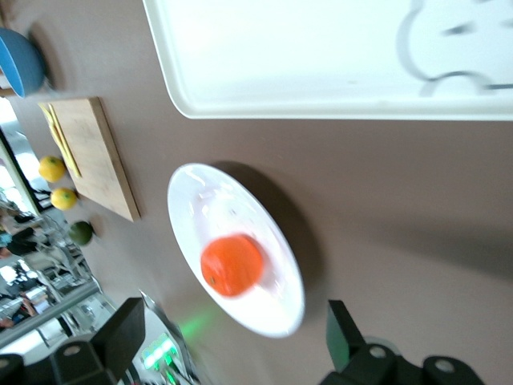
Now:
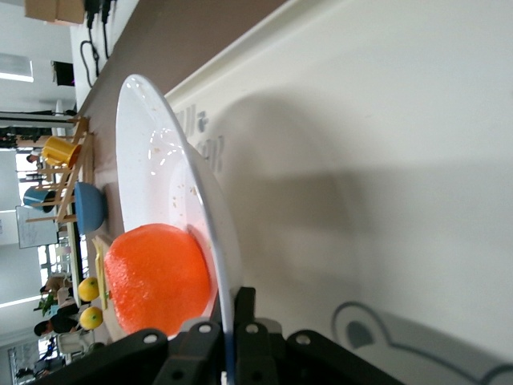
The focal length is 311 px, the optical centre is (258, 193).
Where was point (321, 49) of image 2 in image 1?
out of view
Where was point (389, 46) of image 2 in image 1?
out of view
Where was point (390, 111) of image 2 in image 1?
out of view
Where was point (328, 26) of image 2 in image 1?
out of view
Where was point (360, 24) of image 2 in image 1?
out of view
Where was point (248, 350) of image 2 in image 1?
on the gripper
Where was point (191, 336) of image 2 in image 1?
on the gripper
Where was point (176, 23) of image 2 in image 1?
out of view
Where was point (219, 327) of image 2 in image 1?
on the gripper
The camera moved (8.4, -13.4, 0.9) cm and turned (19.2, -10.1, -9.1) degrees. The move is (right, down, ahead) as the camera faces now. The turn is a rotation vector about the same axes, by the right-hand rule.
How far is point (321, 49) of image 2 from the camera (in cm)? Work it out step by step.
In image 1: out of view, so can't triangulate
Estimated depth ≈ 15.2 cm
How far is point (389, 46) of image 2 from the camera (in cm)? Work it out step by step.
In image 1: out of view, so can't triangulate
Estimated depth ≈ 12.3 cm
